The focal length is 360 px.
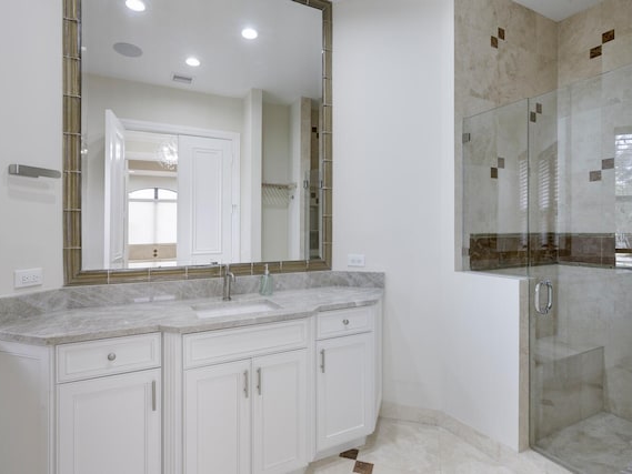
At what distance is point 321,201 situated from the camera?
2596mm

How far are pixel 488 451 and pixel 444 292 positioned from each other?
949mm

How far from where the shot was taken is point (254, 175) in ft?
7.93

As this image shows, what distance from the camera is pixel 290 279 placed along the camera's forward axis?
247 centimetres

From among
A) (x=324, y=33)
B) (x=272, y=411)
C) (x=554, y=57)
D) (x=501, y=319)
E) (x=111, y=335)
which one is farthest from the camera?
(x=554, y=57)

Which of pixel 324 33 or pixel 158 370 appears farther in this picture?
pixel 324 33

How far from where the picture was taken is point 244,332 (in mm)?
1728

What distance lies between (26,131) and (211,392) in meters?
1.48

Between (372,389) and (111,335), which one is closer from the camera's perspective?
(111,335)

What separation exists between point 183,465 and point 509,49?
338 cm

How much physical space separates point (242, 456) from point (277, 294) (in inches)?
36.0

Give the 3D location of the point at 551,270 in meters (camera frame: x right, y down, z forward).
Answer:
(1.47, 0.21, 2.26)

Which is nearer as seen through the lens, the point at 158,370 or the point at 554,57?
the point at 158,370

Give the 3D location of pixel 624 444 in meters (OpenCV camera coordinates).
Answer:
(1.79, 1.20, 2.10)

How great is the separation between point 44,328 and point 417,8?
111 inches

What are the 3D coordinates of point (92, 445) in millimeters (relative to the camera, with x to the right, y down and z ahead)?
(-909, 850, 1452)

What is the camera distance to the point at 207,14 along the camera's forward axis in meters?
2.22

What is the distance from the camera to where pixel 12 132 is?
1.59 metres

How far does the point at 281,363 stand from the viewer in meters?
1.82

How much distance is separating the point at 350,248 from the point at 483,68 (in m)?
1.58

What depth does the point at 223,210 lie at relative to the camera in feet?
7.55

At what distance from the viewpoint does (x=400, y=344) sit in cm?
251

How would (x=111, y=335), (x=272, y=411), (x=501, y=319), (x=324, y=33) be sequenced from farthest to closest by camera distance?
(x=324, y=33)
(x=501, y=319)
(x=272, y=411)
(x=111, y=335)
